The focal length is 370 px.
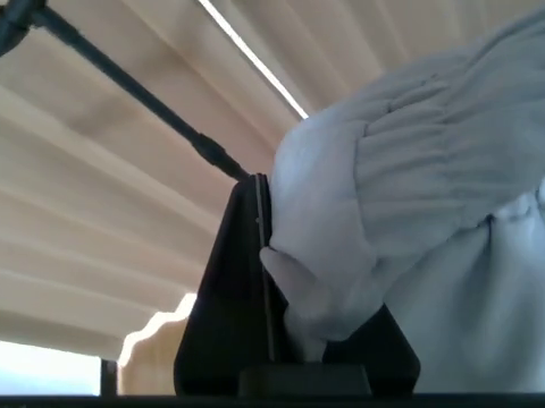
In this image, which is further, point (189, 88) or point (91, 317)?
point (91, 317)

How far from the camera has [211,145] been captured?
0.53 m

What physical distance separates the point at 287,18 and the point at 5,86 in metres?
0.55

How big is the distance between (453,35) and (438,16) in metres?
0.09

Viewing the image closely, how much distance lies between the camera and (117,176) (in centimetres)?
88.9

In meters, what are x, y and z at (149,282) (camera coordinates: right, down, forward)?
(-0.437, 0.279, 1.277)

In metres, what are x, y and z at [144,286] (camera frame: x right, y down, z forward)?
(-0.455, 0.292, 1.280)

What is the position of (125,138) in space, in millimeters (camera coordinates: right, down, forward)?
(-334, -148, 815)

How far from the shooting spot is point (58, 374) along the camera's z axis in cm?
137.0

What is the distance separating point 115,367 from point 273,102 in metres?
1.41

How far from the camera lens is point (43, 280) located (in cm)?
107.6

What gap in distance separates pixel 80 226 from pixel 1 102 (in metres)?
0.39

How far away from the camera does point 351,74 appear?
33.81 inches

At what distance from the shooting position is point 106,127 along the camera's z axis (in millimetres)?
778

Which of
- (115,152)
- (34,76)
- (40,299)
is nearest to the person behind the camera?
(34,76)

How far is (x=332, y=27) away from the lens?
75.6 cm

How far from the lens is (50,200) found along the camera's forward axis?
87.7 centimetres

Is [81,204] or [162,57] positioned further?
[81,204]

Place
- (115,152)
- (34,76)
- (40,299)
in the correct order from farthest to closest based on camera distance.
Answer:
(40,299), (115,152), (34,76)

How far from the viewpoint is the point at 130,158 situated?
2.802 ft

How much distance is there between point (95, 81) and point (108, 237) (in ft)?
1.63

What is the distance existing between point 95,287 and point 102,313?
187mm

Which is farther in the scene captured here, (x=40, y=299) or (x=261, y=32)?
(x=40, y=299)
